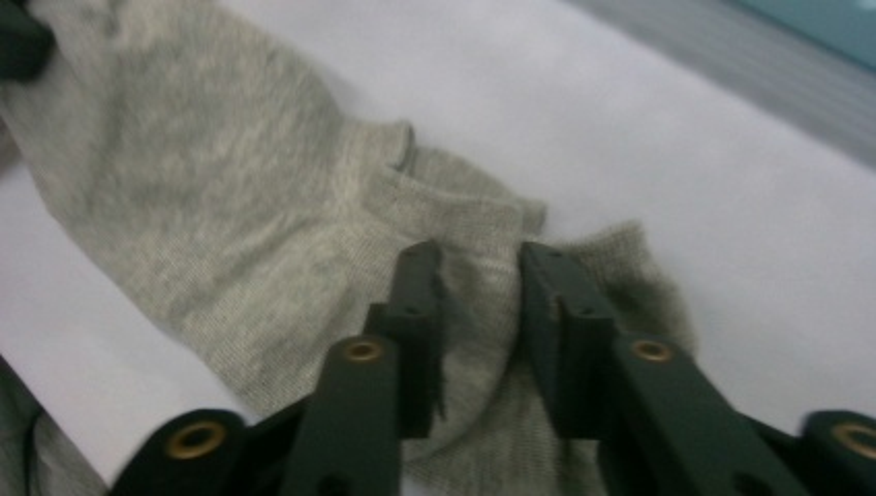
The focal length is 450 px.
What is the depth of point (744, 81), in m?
0.142
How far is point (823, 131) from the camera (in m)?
0.134
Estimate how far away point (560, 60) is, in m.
0.148
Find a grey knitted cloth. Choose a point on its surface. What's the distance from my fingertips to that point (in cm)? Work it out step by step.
Where the fingertips would meet: at (472, 283), depth ≈ 11.2 cm
Grey knitted cloth: at (244, 201), depth ≈ 10.7 cm
Forward = object depth - fingertip depth = 10.7 - 11.2 = -0.5 cm
Right of the fingertips ≈ -5.5 cm
Down from the fingertips ≈ -2.0 cm
Total distance = √(forward² + right² + down²) = √((-0.5)² + (-5.5)² + (-2.0)²) = 5.9 cm
